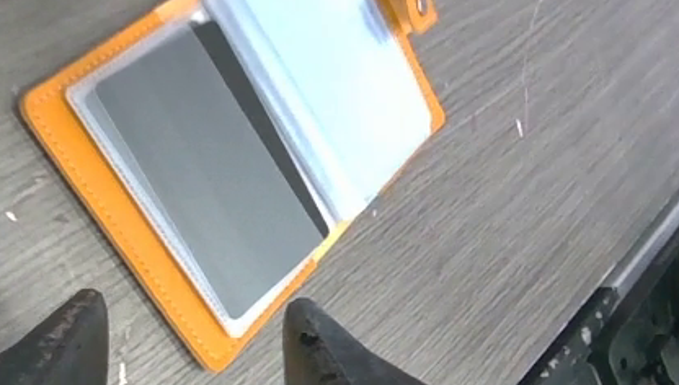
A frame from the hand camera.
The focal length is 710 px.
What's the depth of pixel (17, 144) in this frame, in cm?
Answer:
18.8
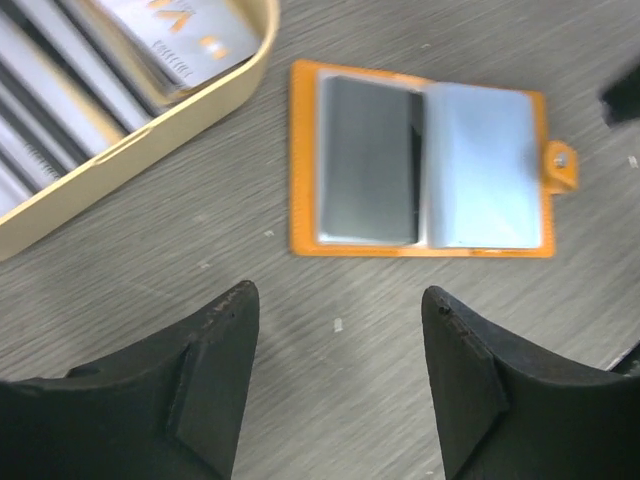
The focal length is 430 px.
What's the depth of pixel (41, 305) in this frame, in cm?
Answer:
19.2
